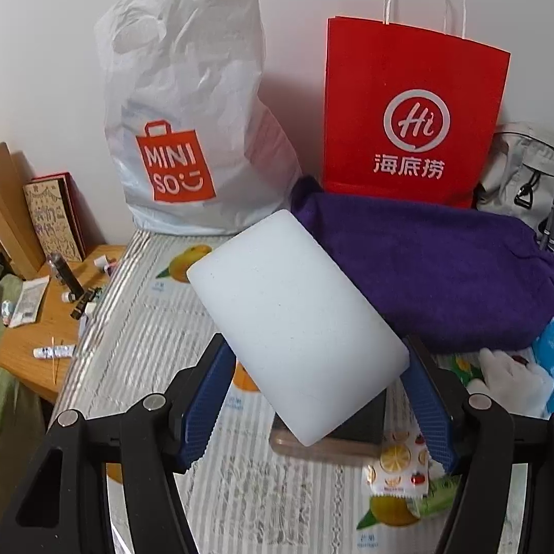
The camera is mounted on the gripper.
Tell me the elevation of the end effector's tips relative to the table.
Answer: 16.7 centimeters
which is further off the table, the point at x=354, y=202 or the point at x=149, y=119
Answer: the point at x=149, y=119
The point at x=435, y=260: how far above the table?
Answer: 0.0 centimeters
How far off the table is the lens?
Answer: 28.5 centimeters
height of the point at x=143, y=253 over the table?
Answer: 0.0 centimeters
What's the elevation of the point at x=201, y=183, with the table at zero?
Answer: 10.3 centimeters
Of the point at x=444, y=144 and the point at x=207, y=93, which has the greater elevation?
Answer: the point at x=207, y=93
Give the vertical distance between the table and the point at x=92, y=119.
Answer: 13.0 centimeters
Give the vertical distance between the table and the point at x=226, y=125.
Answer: 16.9 centimeters
